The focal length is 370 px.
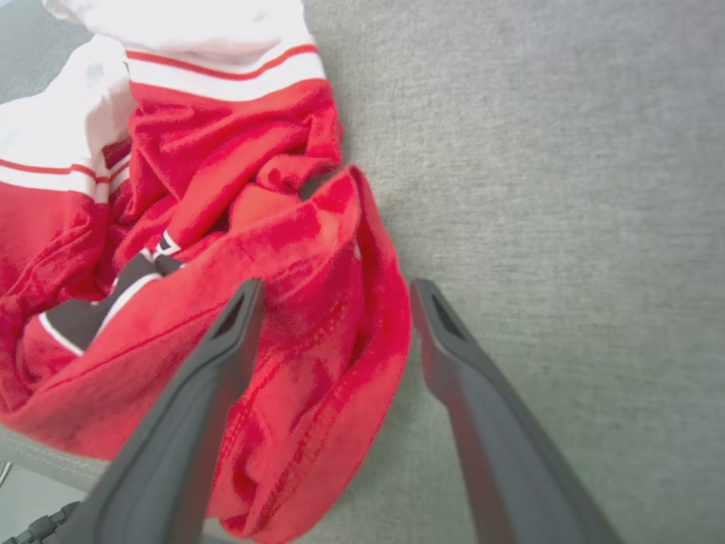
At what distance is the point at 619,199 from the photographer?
0.130m

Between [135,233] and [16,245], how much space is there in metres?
0.077

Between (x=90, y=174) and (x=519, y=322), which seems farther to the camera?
(x=90, y=174)

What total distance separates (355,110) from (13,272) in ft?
0.605

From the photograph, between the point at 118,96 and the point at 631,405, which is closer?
the point at 631,405

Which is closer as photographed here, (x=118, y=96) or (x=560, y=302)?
(x=560, y=302)

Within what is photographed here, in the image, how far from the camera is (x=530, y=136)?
0.467 ft

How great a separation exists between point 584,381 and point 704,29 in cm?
14.1

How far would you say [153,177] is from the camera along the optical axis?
6.45 inches

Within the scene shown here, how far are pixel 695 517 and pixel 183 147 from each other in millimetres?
215

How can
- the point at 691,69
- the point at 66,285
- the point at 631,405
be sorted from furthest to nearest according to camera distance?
the point at 66,285 > the point at 691,69 > the point at 631,405

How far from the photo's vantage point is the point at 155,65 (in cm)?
15.2

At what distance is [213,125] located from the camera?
6.07 inches

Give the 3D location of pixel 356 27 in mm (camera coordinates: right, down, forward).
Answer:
(-3, -121, 180)

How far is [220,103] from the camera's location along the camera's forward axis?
0.156 meters

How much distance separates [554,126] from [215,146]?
13.7 centimetres

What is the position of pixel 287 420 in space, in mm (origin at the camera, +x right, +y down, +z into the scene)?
(-24, 47, 116)

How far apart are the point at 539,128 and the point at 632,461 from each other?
114 millimetres

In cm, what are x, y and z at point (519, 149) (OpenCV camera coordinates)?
(5.8, -4.6, 14.2)

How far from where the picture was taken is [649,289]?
4.78 inches

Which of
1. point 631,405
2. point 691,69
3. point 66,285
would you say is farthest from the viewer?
point 66,285

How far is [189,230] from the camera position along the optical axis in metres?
0.144

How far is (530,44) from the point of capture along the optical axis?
0.503ft
